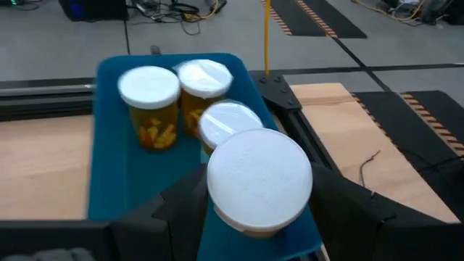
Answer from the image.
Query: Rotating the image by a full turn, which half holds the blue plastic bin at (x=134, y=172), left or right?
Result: left
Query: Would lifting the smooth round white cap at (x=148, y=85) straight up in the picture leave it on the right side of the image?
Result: no
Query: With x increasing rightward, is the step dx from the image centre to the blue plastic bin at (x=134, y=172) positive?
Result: no
